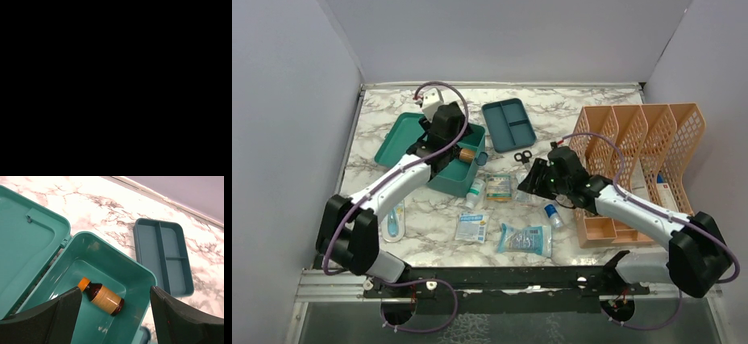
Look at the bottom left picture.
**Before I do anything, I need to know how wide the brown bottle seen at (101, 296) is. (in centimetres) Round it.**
4 cm

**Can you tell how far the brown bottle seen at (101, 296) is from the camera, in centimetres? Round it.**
30 cm

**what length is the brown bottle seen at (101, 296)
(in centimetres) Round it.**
10 cm

